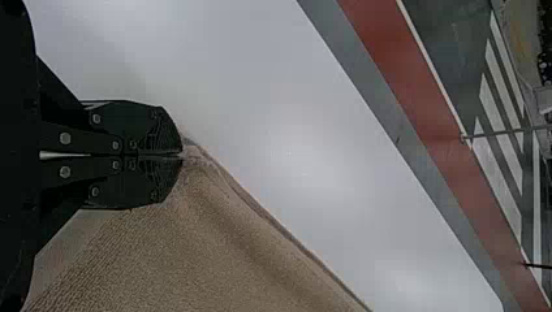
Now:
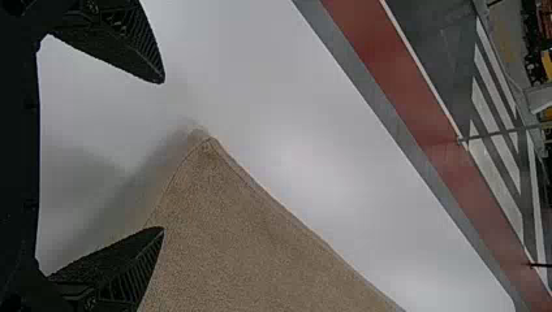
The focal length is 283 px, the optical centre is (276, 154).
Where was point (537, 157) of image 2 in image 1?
[541, 159]
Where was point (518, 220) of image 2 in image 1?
[517, 220]
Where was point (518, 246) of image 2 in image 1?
[515, 246]
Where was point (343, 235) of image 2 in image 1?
[326, 235]
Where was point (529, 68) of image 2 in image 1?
[541, 66]
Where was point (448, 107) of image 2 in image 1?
[454, 103]
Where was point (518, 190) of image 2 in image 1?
[520, 190]
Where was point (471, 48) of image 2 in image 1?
[483, 43]
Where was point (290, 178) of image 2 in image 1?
[273, 174]
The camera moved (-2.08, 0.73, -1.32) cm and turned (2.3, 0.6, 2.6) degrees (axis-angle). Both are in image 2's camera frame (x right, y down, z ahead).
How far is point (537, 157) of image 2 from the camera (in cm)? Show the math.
Same point in image 1: (541, 159)
Lens distortion: small
Without the rotation = (541, 159) rotated by (-2.3, -0.6, -2.6) degrees = (536, 158)
Disparity in x = 536 - 537 = -1 px, too small to triangulate
Estimated depth ~ 639.3 cm
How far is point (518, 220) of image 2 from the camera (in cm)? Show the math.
Same point in image 1: (517, 220)
Lens distortion: small
Without the rotation = (517, 220) rotated by (-2.3, -0.6, -2.6) degrees = (517, 220)
Disparity in x = 517 - 518 = -1 px, too small to triangulate
Estimated depth ~ 438.4 cm
